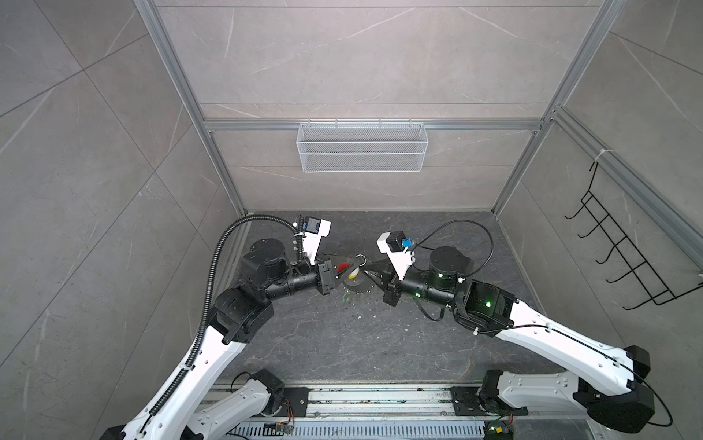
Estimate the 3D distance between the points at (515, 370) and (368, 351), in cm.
44.6
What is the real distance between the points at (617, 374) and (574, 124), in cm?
72.6
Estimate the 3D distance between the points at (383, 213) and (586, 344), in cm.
87.7
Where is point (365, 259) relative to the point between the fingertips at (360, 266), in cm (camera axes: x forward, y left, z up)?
-2.2, -1.1, 1.9
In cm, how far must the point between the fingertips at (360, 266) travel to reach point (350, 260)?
4.6
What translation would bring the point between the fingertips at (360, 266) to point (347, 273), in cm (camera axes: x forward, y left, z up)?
-3.9, 2.8, -1.0
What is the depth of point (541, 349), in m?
0.438
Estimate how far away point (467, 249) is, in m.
1.097
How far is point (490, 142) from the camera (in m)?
1.004
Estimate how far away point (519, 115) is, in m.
0.925
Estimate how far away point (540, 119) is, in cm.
93.0
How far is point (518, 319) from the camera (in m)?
0.442
